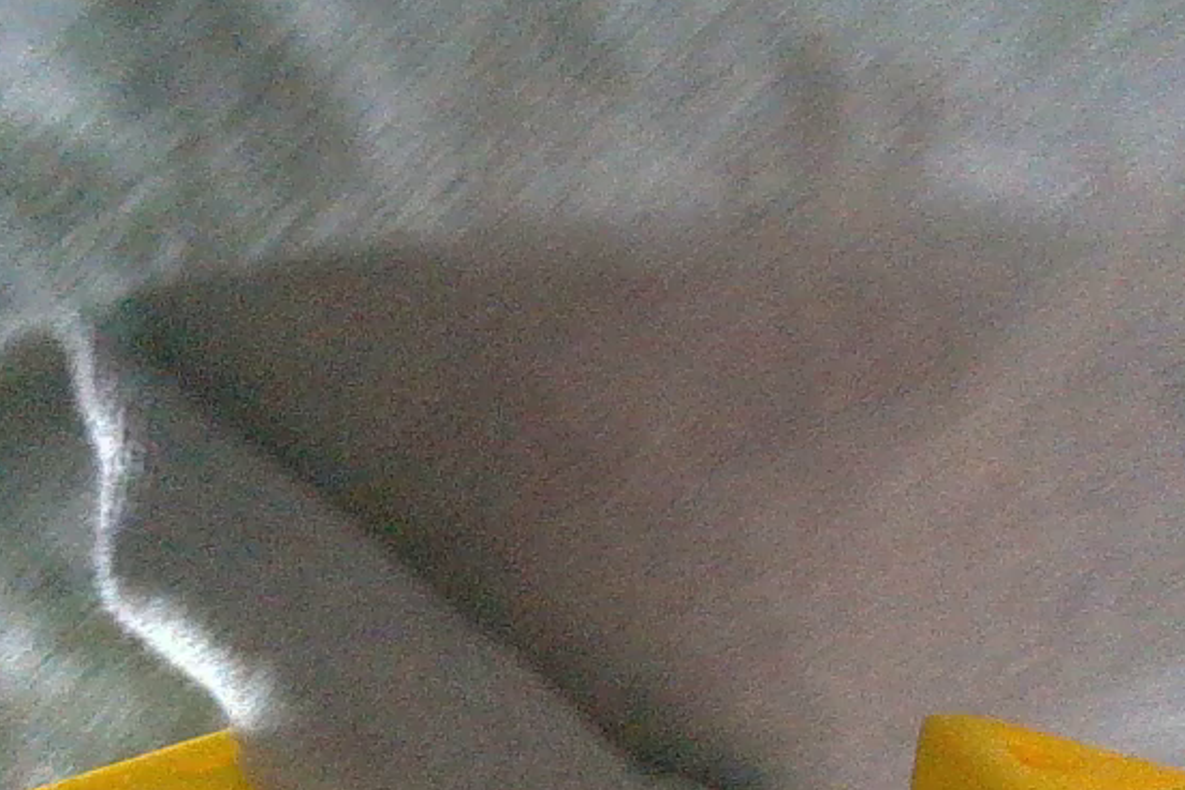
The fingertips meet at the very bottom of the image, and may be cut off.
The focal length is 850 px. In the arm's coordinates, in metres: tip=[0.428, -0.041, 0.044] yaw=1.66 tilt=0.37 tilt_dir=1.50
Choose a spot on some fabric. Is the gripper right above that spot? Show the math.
Fabric: at (788, 320)
Going straight down, the gripper lands at: (556, 630)
Offset right in the image ≈ 0.030 m
Offset up in the image ≈ 0.041 m
Image right, in the arm's axes = (cos(yaw), sin(yaw)) = (cos(1.66), sin(1.66)) = (-0.089, 0.996)
Image up, in the arm's axes = (-sin(yaw), cos(yaw)) = (-0.996, -0.089)
Move = offset right × image right + offset up × image up = 0.030 × (-0.089, 0.996) + 0.041 × (-0.996, -0.089) = (-0.044, 0.026) m
Goal = tip + move = (0.428, -0.041) + (-0.044, 0.026) = (0.384, -0.015) m
Length of the move = √((-0.044)² + 0.026²) = 0.051 m
Lined up (within 0.02 m)? 0.051 ≥ 0.02, so no
